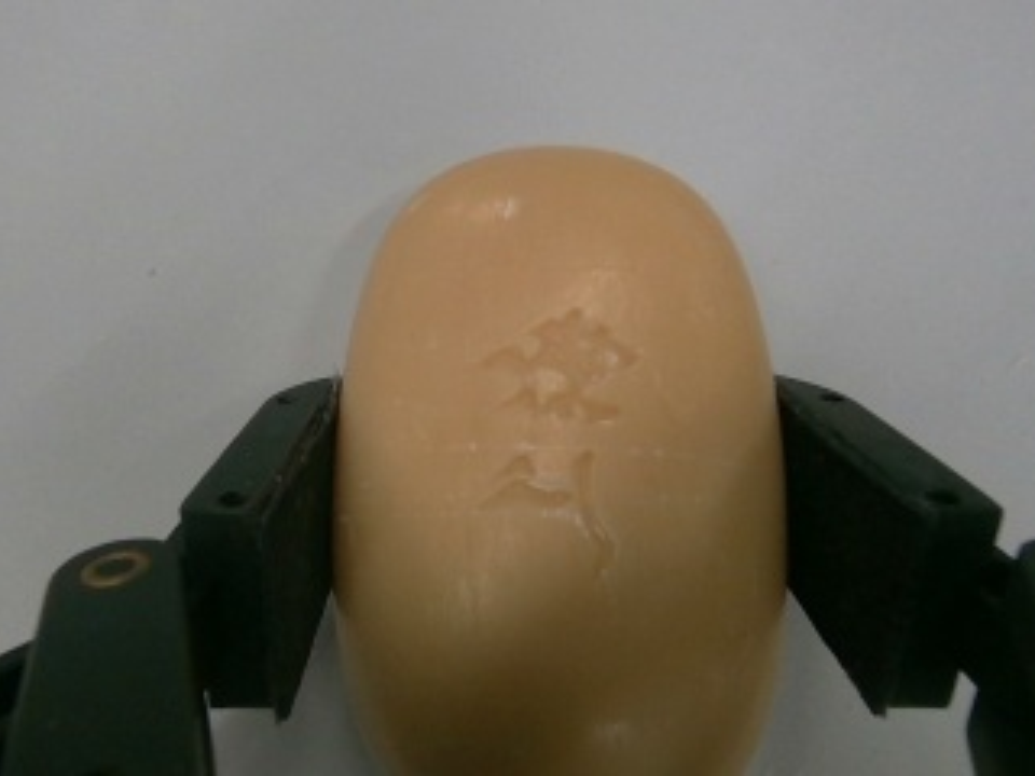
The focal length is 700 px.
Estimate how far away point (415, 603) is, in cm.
7.2
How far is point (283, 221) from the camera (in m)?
0.120
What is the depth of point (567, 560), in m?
0.070
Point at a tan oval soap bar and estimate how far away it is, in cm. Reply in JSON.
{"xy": [557, 541], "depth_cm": 7.1}
